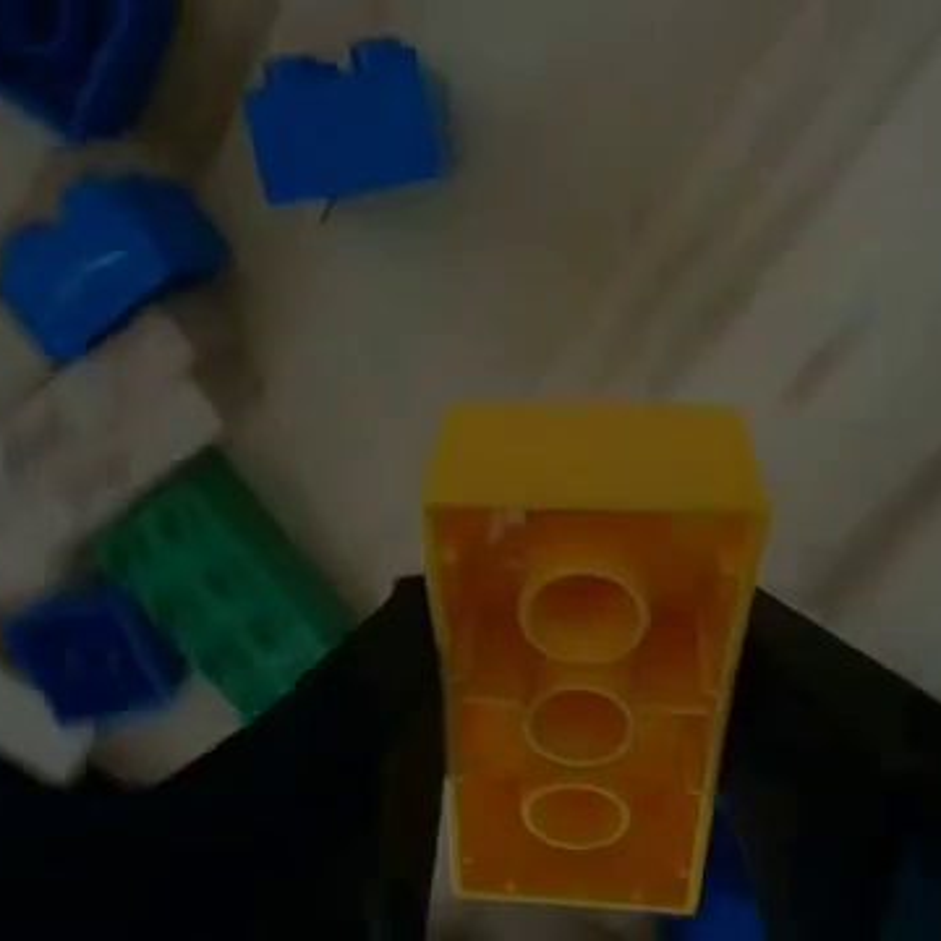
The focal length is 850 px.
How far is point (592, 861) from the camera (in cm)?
10.1
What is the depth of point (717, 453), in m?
0.084
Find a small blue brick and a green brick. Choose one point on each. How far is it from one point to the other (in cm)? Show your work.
Small blue brick: at (343, 126), depth ≈ 14.6 cm
Green brick: at (199, 552), depth ≈ 19.5 cm
Gap across the image ≈ 8.9 cm
Depth gap = 19.5 - 14.6 = 4.9 cm
Distance = √(gap across the image² + depth gap²) = √(8.9² + 4.9²) = 10.2 cm
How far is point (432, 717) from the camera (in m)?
0.079
